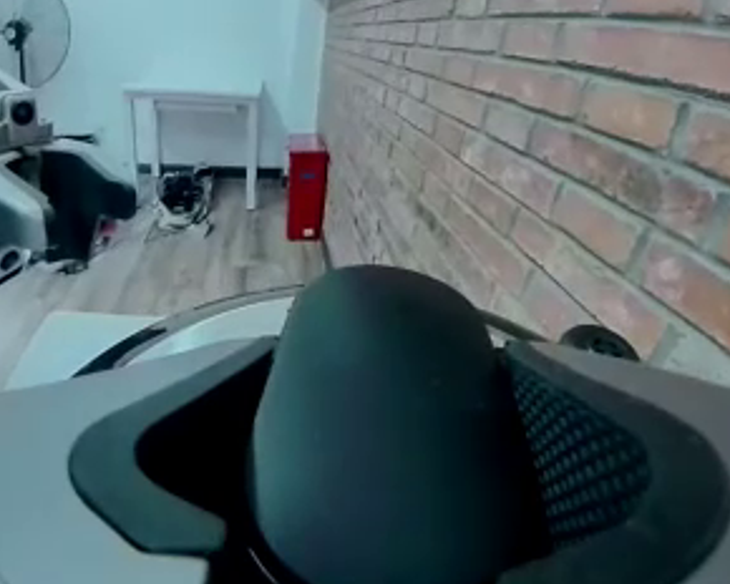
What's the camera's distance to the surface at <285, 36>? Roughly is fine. That's 2.1 metres.
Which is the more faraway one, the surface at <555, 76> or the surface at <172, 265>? The surface at <172, 265>, by depth.
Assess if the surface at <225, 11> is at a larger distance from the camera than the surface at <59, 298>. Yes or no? yes
